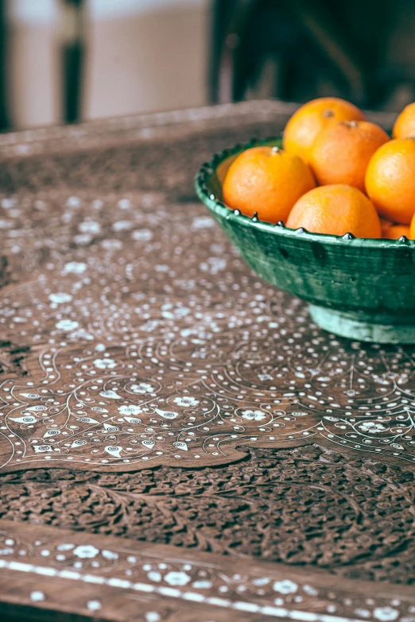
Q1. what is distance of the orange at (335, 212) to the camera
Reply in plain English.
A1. It's about 86.0 cm away.

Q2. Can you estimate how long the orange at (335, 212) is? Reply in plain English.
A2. About 6.4 cm.

